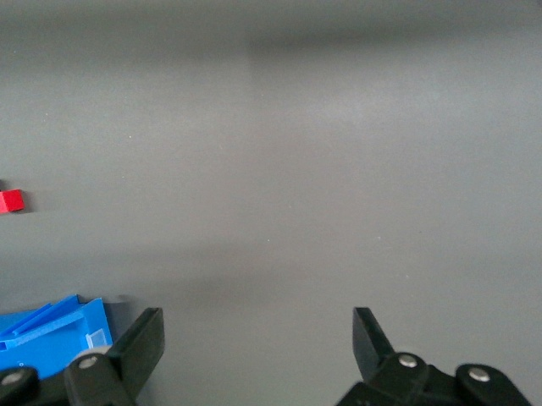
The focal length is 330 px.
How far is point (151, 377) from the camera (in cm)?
61.6
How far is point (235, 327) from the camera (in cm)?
59.4
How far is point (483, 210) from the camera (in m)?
0.541
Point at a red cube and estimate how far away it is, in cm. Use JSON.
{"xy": [10, 200], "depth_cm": 55.3}
